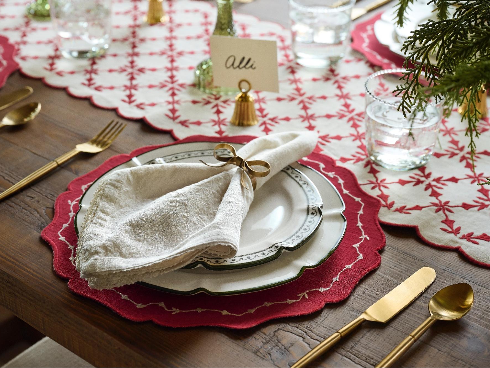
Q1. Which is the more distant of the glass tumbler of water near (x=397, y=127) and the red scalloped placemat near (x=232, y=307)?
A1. The more distant is the glass tumbler of water.

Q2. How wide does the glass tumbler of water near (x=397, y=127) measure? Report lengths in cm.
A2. That'd be about 10.1 centimetres.

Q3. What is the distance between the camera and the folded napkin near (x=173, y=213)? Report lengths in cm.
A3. I'd estimate 77.3 centimetres.

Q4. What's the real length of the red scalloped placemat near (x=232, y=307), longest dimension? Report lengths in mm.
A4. around 325 millimetres

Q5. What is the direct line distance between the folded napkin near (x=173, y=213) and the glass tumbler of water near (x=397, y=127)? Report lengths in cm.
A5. Looks like 32.3 centimetres.

